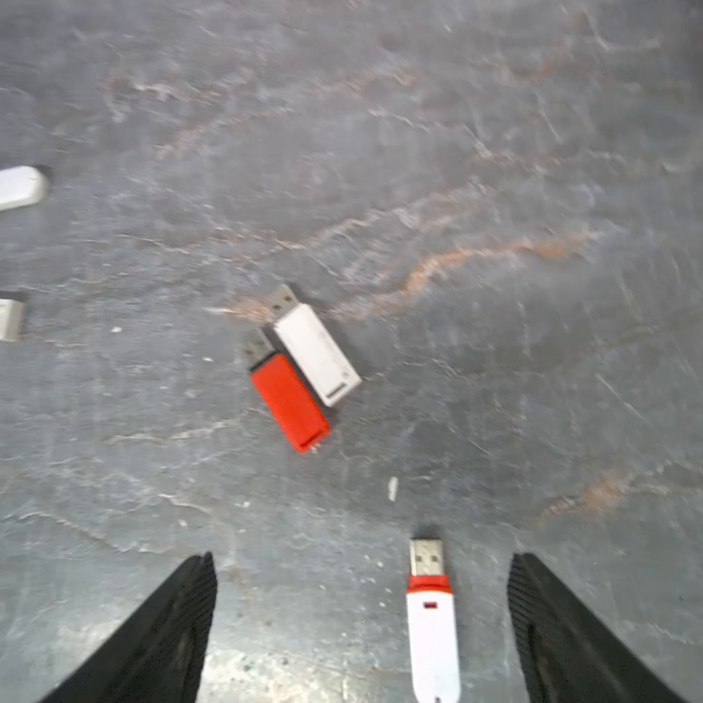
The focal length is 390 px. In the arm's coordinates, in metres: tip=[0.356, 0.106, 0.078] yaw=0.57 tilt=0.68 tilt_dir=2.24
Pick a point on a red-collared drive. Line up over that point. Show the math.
Red-collared drive: pixel (432, 633)
Where the gripper would land: (378, 519)
Gap right in the picture: about 0.020 m
Gap up in the picture: about -0.037 m
Picture right, in the arm's axes = (cos(yaw), sin(yaw)) = (cos(0.57), sin(0.57)) = (0.842, 0.540)
Picture up, in the arm's axes = (-sin(yaw), cos(yaw)) = (-0.540, 0.842)
Move = gap right * picture right + gap up * picture up = 0.020 * (0.842, 0.540) + (-0.037) * (-0.540, 0.842) = (0.037, -0.020) m
Target = tip + move = (0.356, 0.106) + (0.037, -0.020) = (0.393, 0.086) m
Length of the move = sqrt(0.037^2 + (-0.020)^2) = 0.042 m
Lined up to begin with (within 0.02 m)? 0.042 >= 0.02, so no
